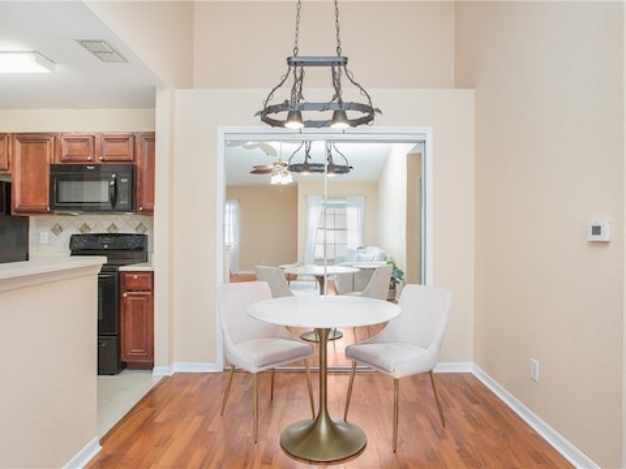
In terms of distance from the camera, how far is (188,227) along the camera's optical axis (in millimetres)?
3441

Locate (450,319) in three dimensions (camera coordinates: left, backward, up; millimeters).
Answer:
(-1250, -3427, -776)

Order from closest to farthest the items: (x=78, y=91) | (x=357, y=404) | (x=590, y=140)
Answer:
(x=590, y=140)
(x=357, y=404)
(x=78, y=91)

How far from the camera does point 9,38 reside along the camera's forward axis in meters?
2.56

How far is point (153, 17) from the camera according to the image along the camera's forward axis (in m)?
2.97

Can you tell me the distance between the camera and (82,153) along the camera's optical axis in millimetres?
3750

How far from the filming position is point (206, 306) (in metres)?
3.43

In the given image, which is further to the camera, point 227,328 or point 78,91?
point 78,91

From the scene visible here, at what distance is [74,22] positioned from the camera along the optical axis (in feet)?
7.55

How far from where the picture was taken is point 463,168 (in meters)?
3.44

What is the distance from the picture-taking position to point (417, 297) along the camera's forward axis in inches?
108

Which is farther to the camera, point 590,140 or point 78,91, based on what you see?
point 78,91

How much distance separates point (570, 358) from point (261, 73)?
366 centimetres

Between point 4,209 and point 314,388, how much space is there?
126 inches

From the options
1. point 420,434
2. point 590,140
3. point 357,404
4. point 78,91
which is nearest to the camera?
point 590,140

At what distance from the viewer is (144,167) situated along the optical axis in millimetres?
3682

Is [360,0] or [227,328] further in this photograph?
[360,0]

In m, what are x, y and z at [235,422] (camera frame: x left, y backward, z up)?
(0.50, -2.48, -1.22)

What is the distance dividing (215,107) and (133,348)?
2.26 m

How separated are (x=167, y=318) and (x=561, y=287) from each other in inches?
117

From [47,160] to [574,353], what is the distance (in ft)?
15.0

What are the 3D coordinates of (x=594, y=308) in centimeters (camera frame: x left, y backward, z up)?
(-142, -189, -37)

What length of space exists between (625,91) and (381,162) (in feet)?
6.68
